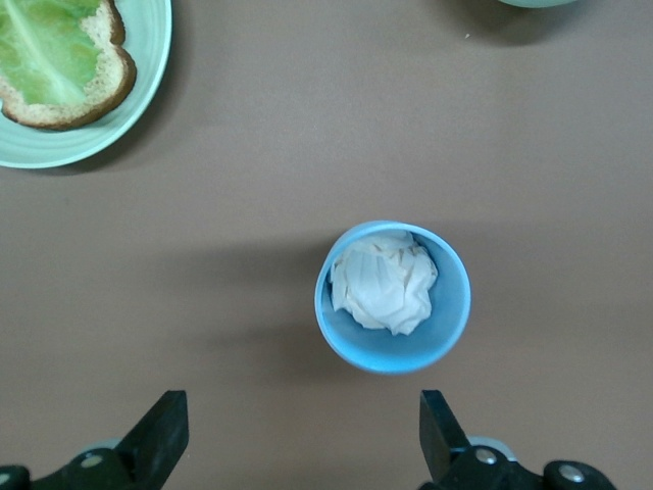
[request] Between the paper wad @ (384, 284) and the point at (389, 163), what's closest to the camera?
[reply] the paper wad @ (384, 284)
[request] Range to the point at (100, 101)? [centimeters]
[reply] 25.8cm
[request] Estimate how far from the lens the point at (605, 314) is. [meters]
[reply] 0.310m
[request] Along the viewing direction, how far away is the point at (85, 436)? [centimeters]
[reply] 32.0cm
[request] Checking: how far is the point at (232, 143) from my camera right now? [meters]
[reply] 0.284m
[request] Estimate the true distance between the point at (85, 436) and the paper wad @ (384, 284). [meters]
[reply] 0.278m
